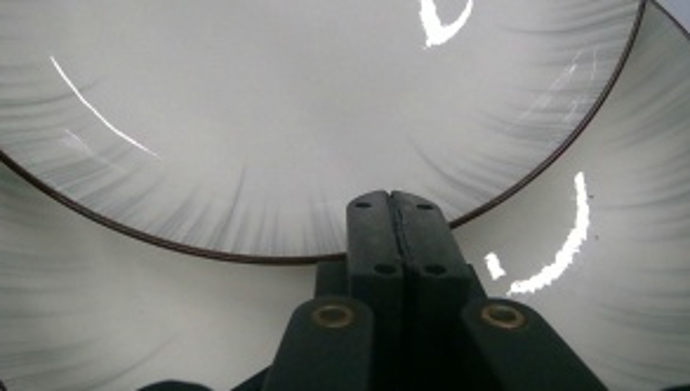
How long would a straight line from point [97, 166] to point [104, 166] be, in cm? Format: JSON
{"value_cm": 0.2}
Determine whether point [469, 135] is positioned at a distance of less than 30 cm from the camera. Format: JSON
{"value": true}
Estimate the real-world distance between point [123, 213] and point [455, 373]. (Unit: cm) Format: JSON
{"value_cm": 9.4}
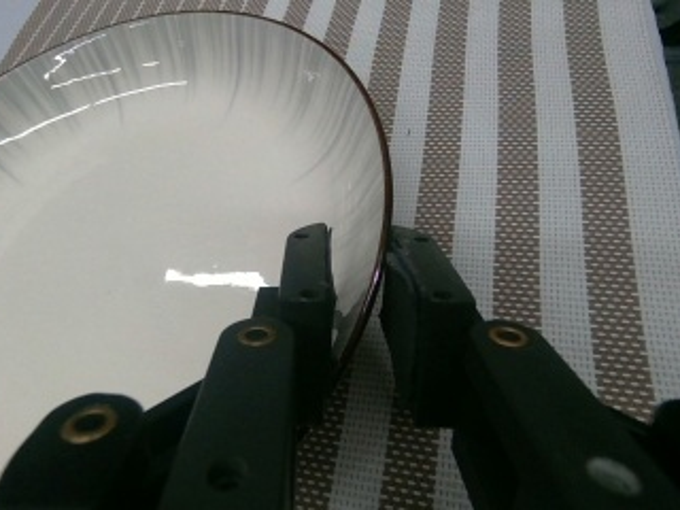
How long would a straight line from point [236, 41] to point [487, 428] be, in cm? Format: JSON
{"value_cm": 14.5}
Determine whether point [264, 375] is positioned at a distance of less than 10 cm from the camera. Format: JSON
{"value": true}
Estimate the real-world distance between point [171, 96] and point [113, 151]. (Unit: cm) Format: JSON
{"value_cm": 3.0}
